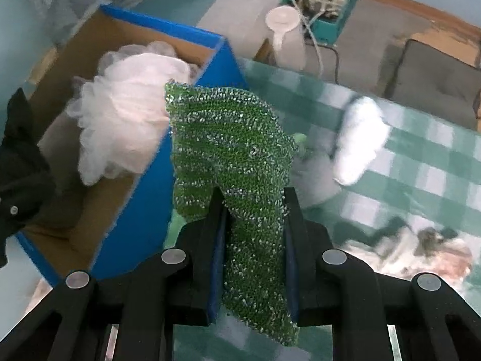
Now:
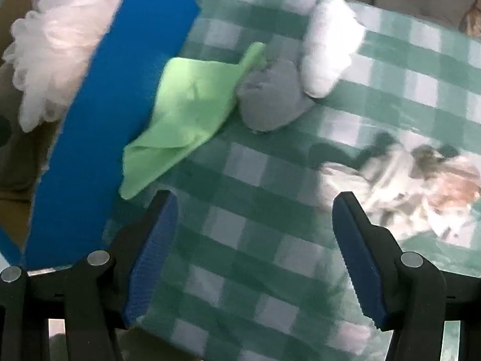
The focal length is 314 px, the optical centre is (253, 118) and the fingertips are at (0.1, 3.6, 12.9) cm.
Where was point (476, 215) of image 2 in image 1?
[467, 286]
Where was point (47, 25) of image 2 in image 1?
[117, 96]
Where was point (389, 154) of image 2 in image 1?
[399, 236]
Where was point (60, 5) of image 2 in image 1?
[129, 79]
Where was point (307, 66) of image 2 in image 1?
[339, 158]
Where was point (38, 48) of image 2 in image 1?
[106, 113]
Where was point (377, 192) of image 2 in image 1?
[387, 266]
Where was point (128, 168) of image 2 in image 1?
[174, 226]
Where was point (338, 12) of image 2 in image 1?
[369, 112]
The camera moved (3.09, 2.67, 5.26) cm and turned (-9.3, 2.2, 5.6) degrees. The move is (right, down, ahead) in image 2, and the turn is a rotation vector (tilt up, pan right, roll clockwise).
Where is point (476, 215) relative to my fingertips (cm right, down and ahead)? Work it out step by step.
Same point in image 1: (467, 286)
Lens distortion: too large to triangulate
Estimated depth ~ 22.2 cm
Right of the camera ~ 20.2 cm
Down from the camera ~ 8.9 cm
From the fingertips = (right, down, depth) - fingertips = (20.2, 8.9, 22.2) - (0.1, 3.6, 12.9) = (20.1, 5.3, 9.3) cm
Between the fingers? no
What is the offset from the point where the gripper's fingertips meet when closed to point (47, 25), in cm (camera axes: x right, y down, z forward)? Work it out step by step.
Same point in image 1: (117, 96)
Lens distortion: too large to triangulate
Estimated depth ~ 22.3 cm
Right of the camera ~ -18.1 cm
Down from the camera ~ -8.1 cm
From the fingertips = (right, down, depth) - fingertips = (-18.1, -8.1, 22.3) - (0.1, 3.6, 12.9) = (-18.2, -11.7, 9.4) cm
Between the fingers? no
